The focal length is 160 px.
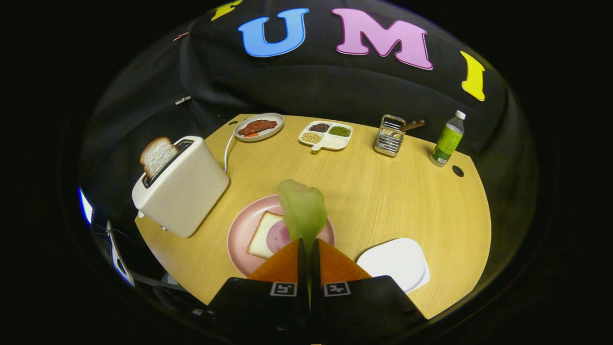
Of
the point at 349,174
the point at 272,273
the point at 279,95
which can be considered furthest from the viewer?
the point at 279,95

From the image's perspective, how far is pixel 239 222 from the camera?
266 millimetres

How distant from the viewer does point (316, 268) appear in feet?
0.304

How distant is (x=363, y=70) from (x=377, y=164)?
0.400 meters

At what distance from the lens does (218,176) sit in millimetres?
314

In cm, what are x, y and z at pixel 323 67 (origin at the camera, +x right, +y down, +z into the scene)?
(4.9, -47.7, 44.4)

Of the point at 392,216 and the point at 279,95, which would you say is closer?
the point at 392,216

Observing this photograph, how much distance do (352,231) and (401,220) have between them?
4.37 inches

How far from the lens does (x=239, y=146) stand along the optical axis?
49.1 centimetres

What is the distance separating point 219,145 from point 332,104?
48.5 cm

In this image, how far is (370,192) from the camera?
33.3 cm

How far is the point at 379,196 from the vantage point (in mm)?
323

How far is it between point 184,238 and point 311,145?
0.458 m

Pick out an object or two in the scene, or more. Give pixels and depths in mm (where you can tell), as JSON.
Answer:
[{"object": "round wooden table", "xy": [407, 201], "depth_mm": 306}, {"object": "pink plate", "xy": [239, 230], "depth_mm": 260}, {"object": "white tray", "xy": [395, 262], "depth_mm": 210}, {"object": "pale green leaf", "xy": [302, 211]}, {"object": "green bottle", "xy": [448, 140]}, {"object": "metal rack", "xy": [390, 136], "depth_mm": 382}]

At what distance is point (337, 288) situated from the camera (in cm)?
6.3

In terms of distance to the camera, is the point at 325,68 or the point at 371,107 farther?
the point at 371,107

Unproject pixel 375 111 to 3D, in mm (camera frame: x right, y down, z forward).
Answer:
(254, -305, 533)

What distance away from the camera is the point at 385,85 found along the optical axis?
425 millimetres
